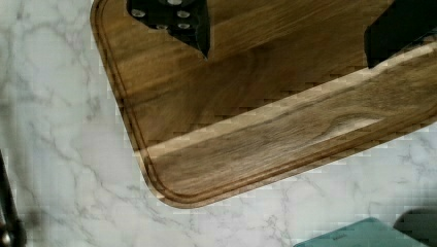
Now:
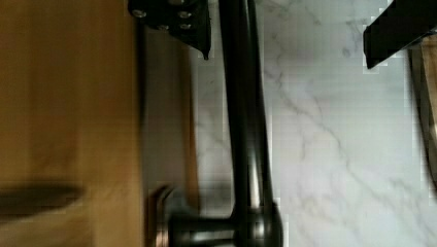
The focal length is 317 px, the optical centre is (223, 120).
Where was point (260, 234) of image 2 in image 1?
[7, 239]
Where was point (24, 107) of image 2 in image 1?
out of view
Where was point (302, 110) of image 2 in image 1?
[71, 157]
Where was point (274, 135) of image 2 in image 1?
[57, 176]
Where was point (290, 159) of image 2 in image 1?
[68, 188]
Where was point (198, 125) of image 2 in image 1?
[11, 181]
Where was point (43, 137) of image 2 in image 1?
out of view
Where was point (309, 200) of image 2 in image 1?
[84, 210]
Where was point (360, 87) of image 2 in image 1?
[101, 135]
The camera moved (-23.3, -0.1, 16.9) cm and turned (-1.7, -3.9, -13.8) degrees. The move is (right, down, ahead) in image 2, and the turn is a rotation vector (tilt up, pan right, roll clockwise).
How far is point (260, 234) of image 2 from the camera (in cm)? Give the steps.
Same point in image 1: (7, 239)
Lens distortion: small
Without the rotation = (7, 239) rotated by (1.7, 3.9, 13.8) degrees = (19, 174)
Shift in x = 19 - 260 = -241 px
Pixels from centre = 19 - 223 = -204 px
Depth = (focal length * move right - pixels from centre * move ahead) / shift = (317 * (-23.3) - (-204) * 16.9) / (-241) = (-7386.1 - (-3447.6)) / (-241) = -3938.5 / (-241) = 16.3 cm
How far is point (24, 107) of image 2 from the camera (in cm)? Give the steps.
Same point in image 1: out of view, so can't triangulate
Estimated depth ~ 14.1 cm
